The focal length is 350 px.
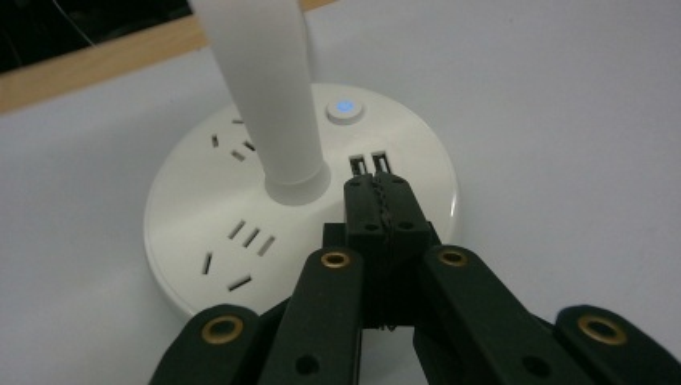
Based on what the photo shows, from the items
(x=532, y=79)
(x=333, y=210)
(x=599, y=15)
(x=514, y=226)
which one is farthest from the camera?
(x=599, y=15)

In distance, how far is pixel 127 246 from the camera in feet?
0.51

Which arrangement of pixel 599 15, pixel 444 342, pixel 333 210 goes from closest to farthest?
pixel 444 342
pixel 333 210
pixel 599 15

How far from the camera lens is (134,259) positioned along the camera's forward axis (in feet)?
0.49

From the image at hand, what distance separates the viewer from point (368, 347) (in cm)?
11.9

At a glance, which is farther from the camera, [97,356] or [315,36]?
[315,36]

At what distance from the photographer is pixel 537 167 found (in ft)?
0.53

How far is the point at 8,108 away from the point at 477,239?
32.1 cm

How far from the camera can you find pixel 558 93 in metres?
0.19

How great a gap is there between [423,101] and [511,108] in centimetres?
4.6

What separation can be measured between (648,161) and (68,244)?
267mm

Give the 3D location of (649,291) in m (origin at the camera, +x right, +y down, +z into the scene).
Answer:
(0.111, 0.035, 0.125)

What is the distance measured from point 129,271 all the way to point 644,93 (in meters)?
0.27

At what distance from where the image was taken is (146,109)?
20.8 cm

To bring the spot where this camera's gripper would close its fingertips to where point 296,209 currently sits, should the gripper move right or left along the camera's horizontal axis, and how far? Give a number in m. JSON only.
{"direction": "left", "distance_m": 0.025}

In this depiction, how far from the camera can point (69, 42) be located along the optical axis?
1.30 metres

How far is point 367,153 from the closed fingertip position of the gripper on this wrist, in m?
0.03

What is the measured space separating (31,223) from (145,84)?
4.16 inches

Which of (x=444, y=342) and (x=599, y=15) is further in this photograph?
(x=599, y=15)

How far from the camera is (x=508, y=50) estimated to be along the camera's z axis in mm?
215

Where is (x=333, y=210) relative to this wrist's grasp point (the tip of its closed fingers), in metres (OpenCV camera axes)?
(-0.012, -0.001, 0.008)

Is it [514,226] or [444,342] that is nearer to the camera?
[444,342]

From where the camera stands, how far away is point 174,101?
21.0 centimetres

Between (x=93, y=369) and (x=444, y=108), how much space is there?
193 millimetres

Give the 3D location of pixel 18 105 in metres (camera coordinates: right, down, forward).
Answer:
(-0.232, -0.063, 0.249)

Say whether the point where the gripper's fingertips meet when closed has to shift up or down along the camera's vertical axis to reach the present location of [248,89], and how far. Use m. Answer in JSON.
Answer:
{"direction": "up", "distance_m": 0.033}

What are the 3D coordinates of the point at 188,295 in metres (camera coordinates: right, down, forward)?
(-0.047, 0.032, 0.107)
